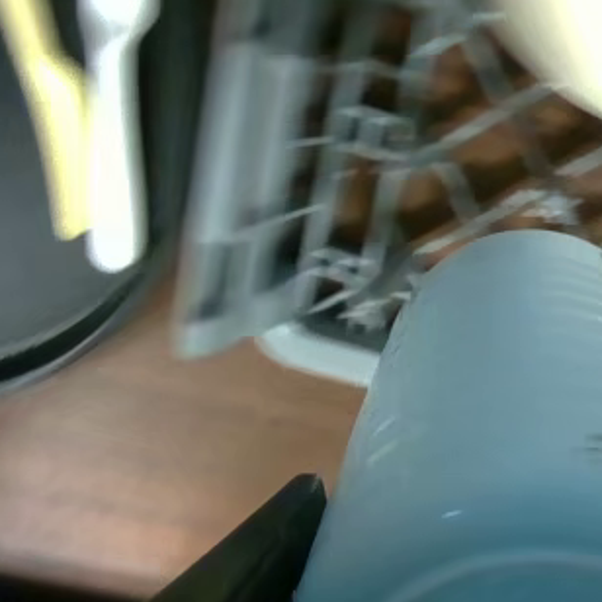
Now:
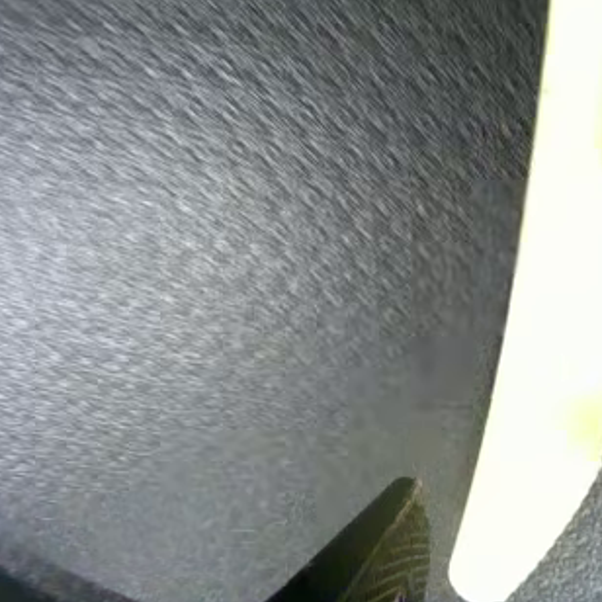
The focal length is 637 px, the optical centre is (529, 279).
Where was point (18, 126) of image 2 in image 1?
out of view
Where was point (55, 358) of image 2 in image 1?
out of view
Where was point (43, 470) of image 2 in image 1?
out of view
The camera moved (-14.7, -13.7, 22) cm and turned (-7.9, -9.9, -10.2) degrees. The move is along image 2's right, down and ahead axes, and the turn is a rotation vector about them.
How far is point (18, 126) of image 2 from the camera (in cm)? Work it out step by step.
In image 1: out of view, so can't triangulate
Depth ~ 11.7 cm
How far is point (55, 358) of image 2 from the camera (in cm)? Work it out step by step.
In image 1: out of view, so can't triangulate
Depth ~ 13.7 cm
